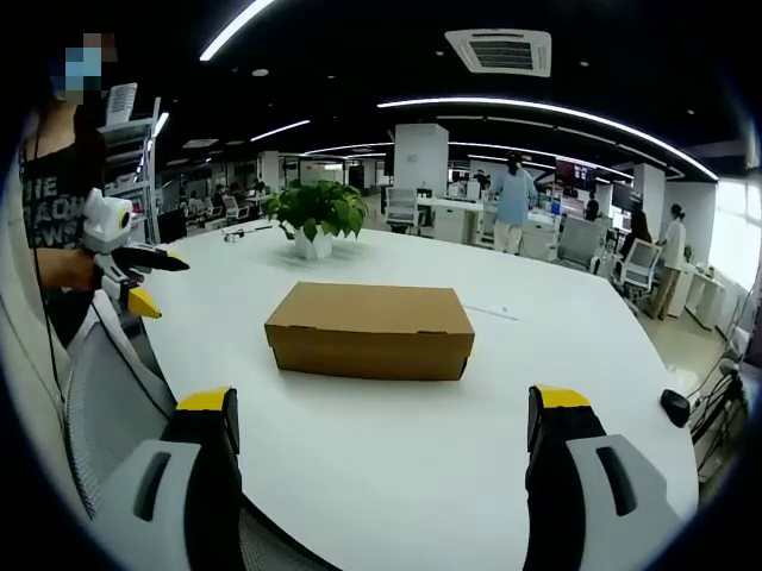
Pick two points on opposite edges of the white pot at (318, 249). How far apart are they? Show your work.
True span: about 13.2 cm
Edge pixels: (295, 242), (331, 242)
Apparent span = 331 - 295 = 36 px
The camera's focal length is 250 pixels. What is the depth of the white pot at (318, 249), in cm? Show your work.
Distance = focal length * true span / apparent span = 250 * 13.2 / 36 = 91.7 cm
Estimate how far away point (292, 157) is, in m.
5.41
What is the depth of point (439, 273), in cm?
78.2
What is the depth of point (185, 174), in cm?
445.1
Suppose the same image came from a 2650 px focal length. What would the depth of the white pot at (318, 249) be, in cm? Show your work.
Distance = focal length * true span / apparent span = 2650 * 13.2 / 36 = 971.7 cm
